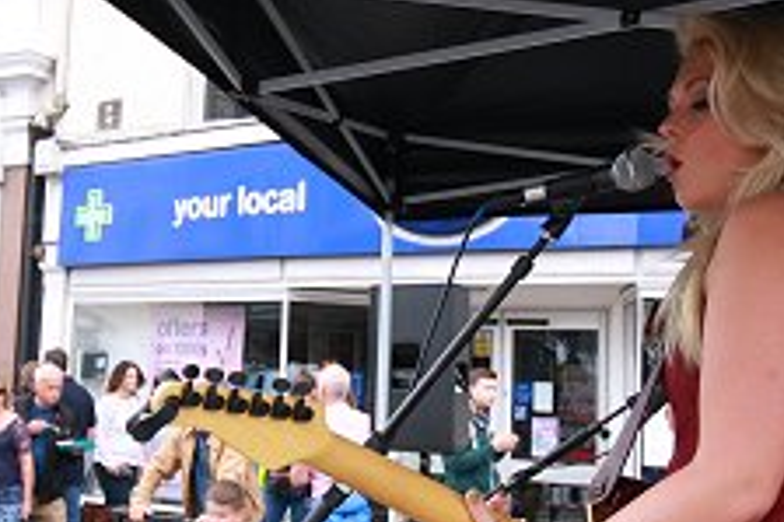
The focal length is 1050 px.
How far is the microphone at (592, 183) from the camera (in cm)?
228.9
